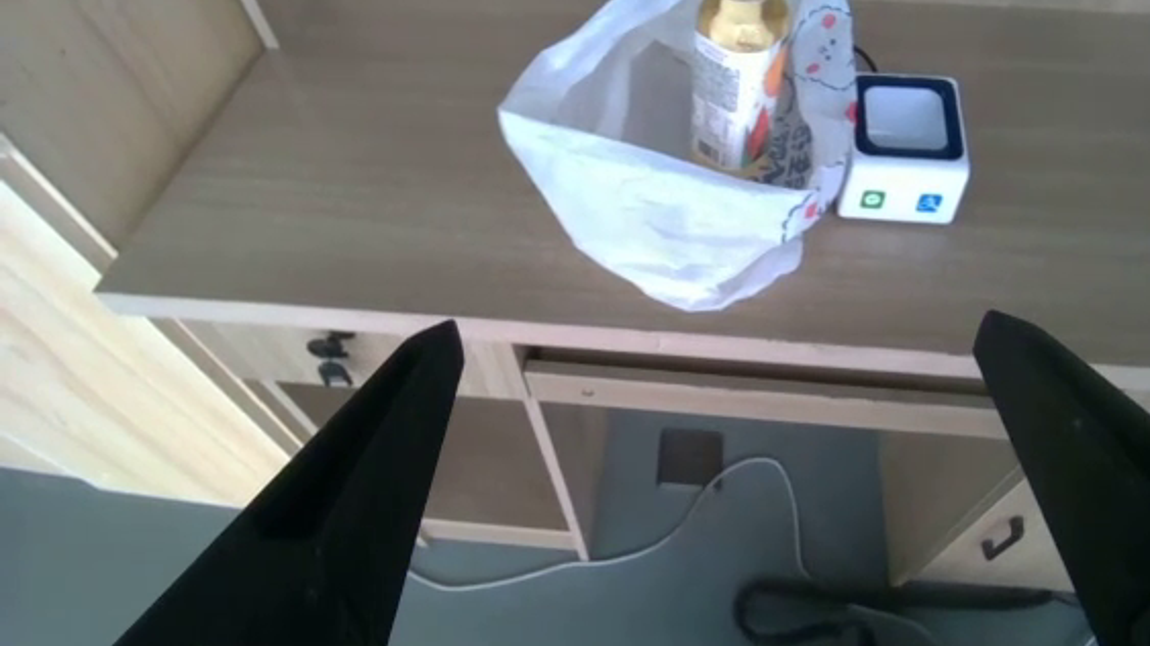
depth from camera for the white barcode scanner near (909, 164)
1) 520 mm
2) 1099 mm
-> 1)
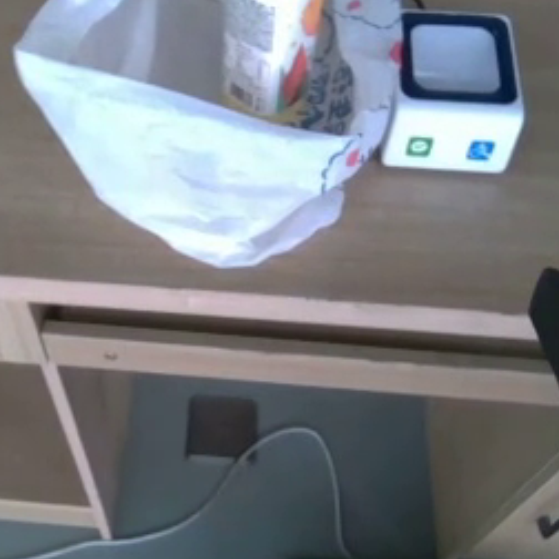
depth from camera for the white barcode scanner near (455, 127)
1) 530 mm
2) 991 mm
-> 1)
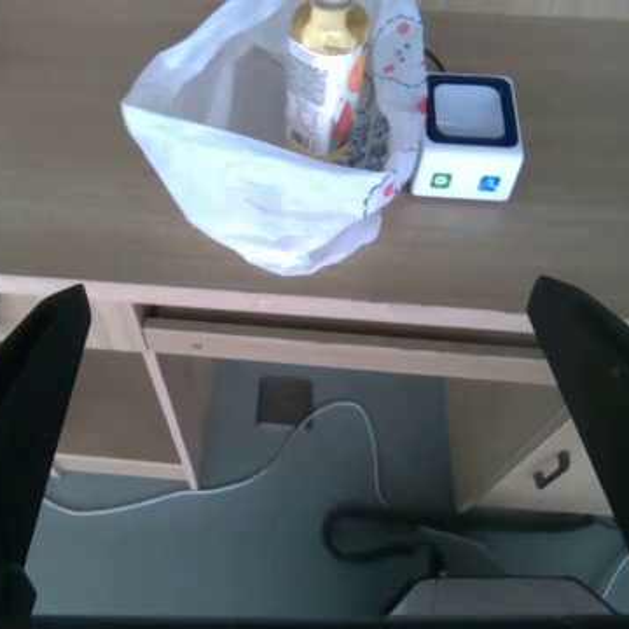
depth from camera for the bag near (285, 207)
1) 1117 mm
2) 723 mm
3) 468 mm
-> 3)
